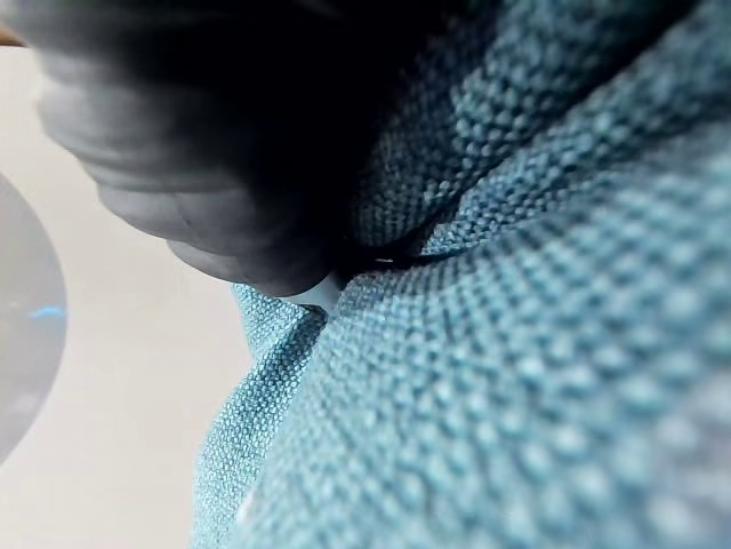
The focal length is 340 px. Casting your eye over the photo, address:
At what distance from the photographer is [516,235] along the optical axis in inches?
2.40

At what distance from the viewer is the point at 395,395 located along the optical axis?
0.06 meters

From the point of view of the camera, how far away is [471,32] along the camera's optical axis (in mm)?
48

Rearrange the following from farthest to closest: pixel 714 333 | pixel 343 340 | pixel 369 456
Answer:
1. pixel 343 340
2. pixel 369 456
3. pixel 714 333

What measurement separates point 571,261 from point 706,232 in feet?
0.05

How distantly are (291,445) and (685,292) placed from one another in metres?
0.07

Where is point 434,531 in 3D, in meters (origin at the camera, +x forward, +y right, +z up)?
(0.049, 0.011, -0.035)

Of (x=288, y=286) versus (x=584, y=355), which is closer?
(x=584, y=355)

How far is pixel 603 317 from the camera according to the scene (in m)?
0.05

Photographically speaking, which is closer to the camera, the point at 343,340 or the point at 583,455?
the point at 583,455

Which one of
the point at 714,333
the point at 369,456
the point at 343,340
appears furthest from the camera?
the point at 343,340

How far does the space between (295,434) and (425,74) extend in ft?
0.24

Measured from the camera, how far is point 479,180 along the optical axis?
6.4 centimetres

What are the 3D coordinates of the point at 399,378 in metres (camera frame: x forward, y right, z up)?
(0.062, 0.008, -0.016)

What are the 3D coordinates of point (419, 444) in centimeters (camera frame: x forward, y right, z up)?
(5.5, 1.0, -2.5)

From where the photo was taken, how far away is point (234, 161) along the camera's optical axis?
0.169 feet

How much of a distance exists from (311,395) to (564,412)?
5.1 centimetres

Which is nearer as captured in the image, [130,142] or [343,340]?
[130,142]

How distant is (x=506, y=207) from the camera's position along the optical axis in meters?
0.06

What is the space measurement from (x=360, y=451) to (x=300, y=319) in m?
0.05

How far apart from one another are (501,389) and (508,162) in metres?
0.04

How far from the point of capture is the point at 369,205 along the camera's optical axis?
0.07 metres

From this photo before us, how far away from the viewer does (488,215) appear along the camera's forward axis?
0.208ft
